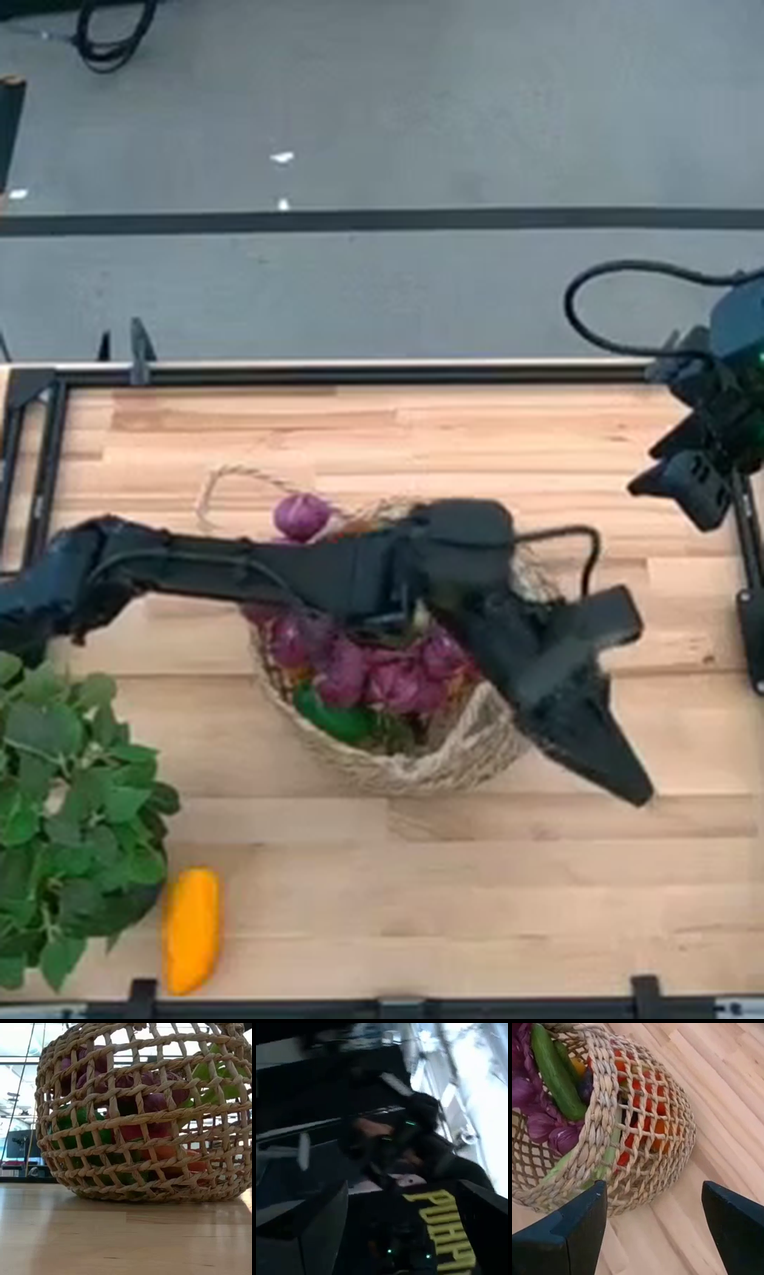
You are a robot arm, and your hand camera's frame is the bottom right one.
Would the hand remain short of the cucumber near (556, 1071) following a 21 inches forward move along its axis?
No.

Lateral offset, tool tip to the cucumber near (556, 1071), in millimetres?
131 millimetres to the left.

